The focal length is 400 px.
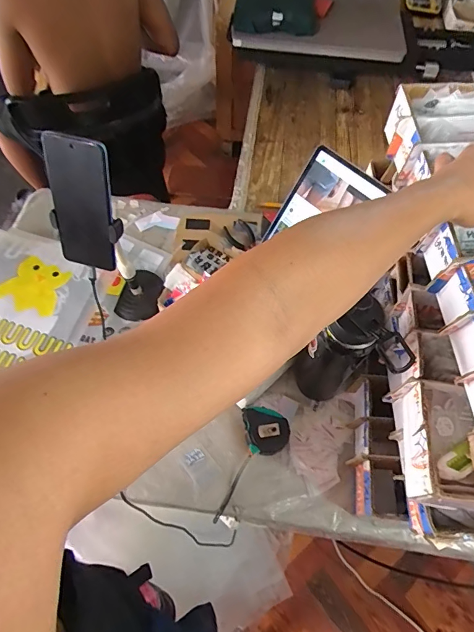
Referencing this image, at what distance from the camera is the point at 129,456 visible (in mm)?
216

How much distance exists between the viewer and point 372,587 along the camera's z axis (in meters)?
1.235

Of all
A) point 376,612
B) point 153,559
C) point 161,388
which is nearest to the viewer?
point 161,388

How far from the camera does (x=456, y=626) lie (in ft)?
3.897

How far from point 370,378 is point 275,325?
0.429 m

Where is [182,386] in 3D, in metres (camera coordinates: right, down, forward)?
(-0.032, 0.041, 0.233)

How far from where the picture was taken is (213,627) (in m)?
0.785

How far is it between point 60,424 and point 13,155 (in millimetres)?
1897

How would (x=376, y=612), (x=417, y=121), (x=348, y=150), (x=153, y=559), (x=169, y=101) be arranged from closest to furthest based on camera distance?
(x=417, y=121)
(x=153, y=559)
(x=348, y=150)
(x=376, y=612)
(x=169, y=101)

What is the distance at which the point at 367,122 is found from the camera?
1.142 meters

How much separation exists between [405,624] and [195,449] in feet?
3.450

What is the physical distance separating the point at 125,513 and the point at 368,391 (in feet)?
2.032

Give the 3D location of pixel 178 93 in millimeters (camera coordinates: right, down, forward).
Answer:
(-328, -1248, 2283)

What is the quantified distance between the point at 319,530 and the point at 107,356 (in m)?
0.535

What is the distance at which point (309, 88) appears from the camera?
1223 mm

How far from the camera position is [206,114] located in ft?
8.135

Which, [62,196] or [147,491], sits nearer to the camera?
[62,196]

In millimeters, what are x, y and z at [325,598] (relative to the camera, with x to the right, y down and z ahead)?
(270, 865, 1221)

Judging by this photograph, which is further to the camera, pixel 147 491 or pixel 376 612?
pixel 376 612

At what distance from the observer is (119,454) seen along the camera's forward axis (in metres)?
0.211

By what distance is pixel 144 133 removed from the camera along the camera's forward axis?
1342 millimetres

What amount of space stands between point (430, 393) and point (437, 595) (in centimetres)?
111.0
